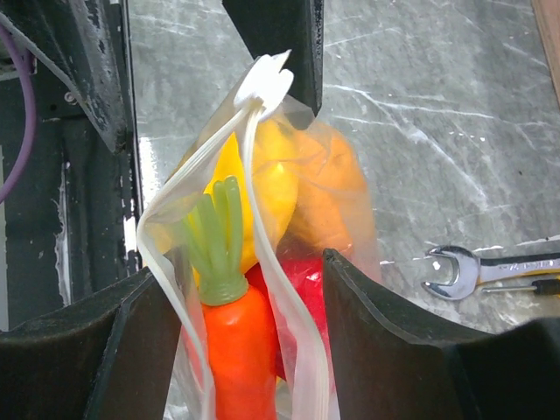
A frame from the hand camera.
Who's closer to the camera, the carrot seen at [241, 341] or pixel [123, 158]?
carrot seen at [241, 341]
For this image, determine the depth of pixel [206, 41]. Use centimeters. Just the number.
37.0
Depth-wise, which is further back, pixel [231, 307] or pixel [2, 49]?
pixel [2, 49]
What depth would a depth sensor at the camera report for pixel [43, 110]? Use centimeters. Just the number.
34.9
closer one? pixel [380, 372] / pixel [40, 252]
pixel [380, 372]
